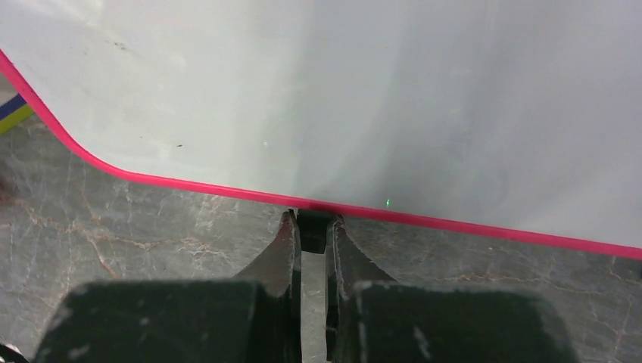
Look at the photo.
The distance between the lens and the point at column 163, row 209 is 17 centimeters.
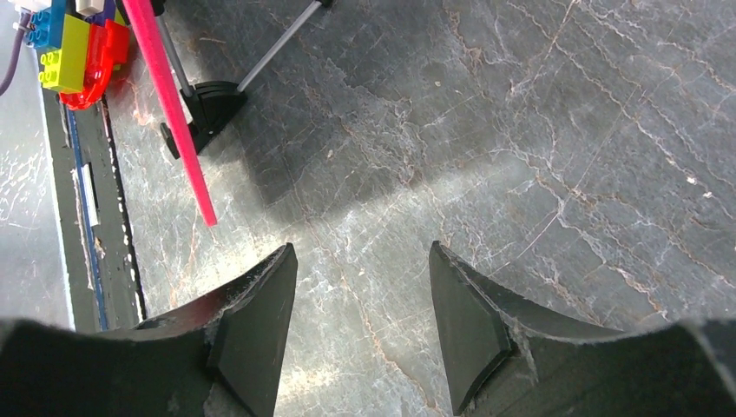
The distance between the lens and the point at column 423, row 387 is 19 centimeters.
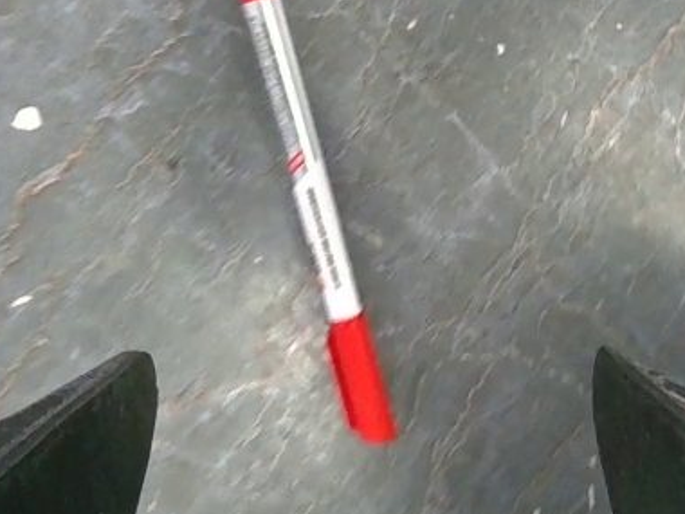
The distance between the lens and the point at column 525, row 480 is 25 centimeters.
